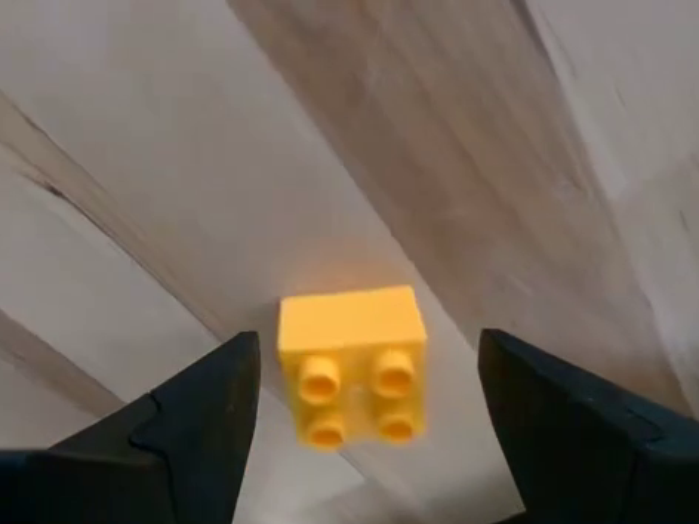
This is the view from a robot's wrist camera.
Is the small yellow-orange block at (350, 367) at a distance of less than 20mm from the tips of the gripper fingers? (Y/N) Y.
